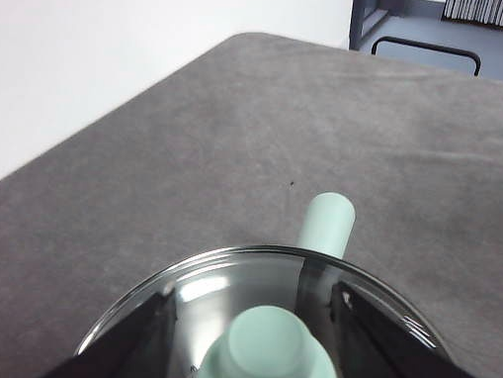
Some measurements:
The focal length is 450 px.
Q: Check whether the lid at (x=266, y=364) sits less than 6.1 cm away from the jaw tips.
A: yes
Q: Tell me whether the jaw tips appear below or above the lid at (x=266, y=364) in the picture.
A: above
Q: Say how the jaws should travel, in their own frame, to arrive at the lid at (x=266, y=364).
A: 0.3 cm to the right, 2.9 cm down and 0.7 cm forward
